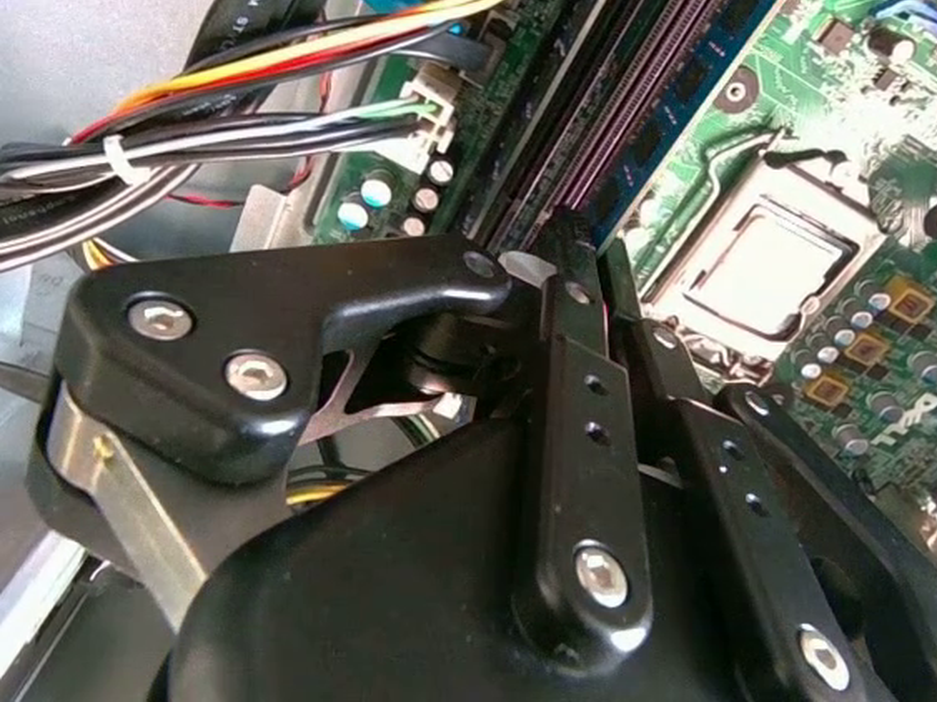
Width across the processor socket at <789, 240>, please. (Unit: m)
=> Approx. 0.055 m
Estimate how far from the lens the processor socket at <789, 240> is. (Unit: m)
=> Approx. 0.182 m
